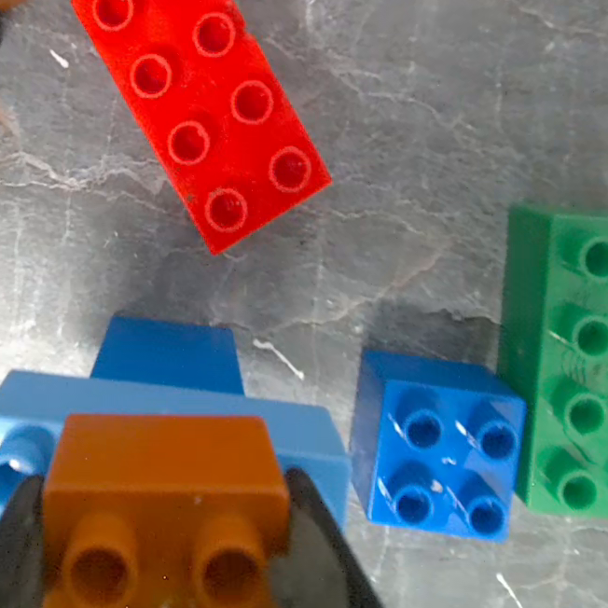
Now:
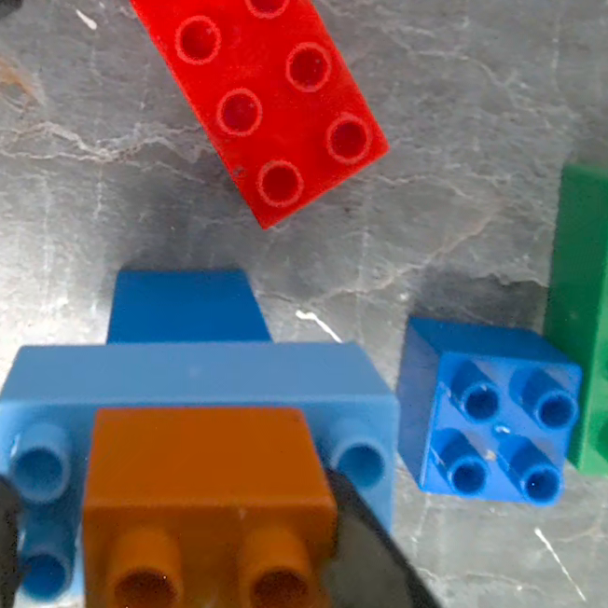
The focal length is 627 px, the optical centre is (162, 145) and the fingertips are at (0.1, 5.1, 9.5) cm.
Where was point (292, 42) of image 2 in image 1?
[237, 79]
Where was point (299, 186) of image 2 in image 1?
[244, 213]
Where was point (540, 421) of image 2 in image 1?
[483, 453]
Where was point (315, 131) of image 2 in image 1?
[259, 162]
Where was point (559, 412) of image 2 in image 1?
[503, 444]
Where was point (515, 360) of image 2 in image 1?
[460, 390]
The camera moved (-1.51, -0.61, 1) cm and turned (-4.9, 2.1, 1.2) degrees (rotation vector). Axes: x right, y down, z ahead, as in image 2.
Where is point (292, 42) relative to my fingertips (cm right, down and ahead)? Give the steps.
Match in image 1: (237, 79)
Lens distortion: small
Without the rotation = (237, 79) rotated by (4.9, -2.1, -1.2) degrees = (213, 23)
Disparity in x = 213 - 292 = -79 px
Pixels from centre = 213 - 162 = 51 px
Depth = (focal length × move right - pixels from centre × move ahead) / disparity = (627 × (-1.51) - 51 × 1) / (-79) = (-946.77 - 51) / (-79) = -997.77 / (-79) = 12.6 cm
Right of the camera ≈ 2.6 cm
Down from the camera ≈ -1.9 cm
Offset = (right, down, depth) - fingertips = (2.6, -1.9, 12.6) - (0.1, 5.1, 9.5) = (2.5, -7.0, 3.1) cm
Would closing now pinch that exact spot? no
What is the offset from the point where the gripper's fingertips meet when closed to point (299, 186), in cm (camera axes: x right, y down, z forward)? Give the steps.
Match in image 1: (244, 213)
Lens distortion: small
Without the rotation = (244, 213) rotated by (4.9, -2.1, -1.2) degrees = (221, 157)
Disparity in x = 221 - 299 = -78 px
Pixels from centre = 221 - 162 = 59 px
Depth = (focal length × move right - pixels from centre × move ahead) / disparity = (627 × (-1.51) - 59 × 1) / (-78) = (-946.77 - 59) / (-78) = -1005.77 / (-78) = 12.9 cm
Right of the camera = (x - centre x) × depth / focal length = (299 - 162) × 12.9 / 627 = 2.8 cm
Down from the camera = (y - centre y) × depth / focal length = (186 - 145) × 12.9 / 627 = 0.8 cm
Offset = (right, down, depth) - fingertips = (2.8, 0.8, 12.9) - (0.1, 5.1, 9.5) = (2.7, -4.3, 3.4) cm
Would closing now pinch that exact spot? no
